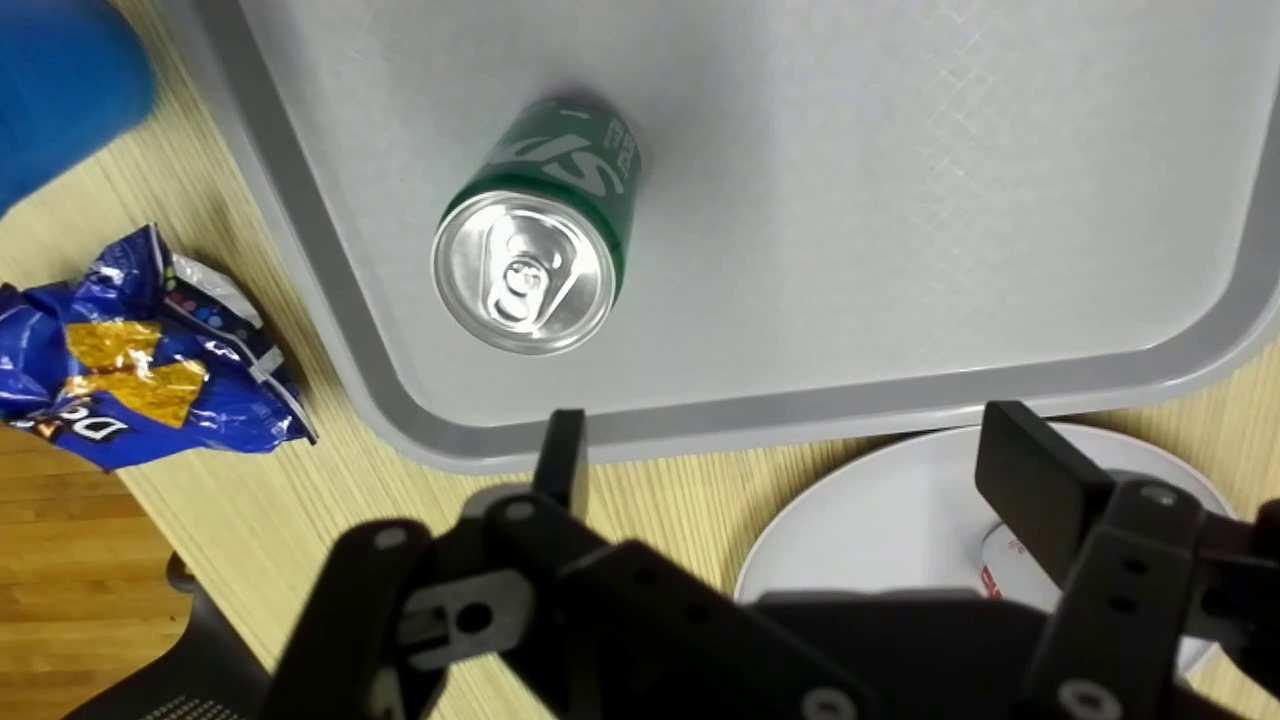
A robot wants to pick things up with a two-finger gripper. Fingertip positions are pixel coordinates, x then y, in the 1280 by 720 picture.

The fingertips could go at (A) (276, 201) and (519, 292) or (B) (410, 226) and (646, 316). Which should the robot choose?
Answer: B

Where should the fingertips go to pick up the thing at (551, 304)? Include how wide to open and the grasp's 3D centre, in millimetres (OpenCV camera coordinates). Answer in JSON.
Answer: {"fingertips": [[431, 176], [648, 288]], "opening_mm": 77, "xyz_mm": [-33, -38, 236]}

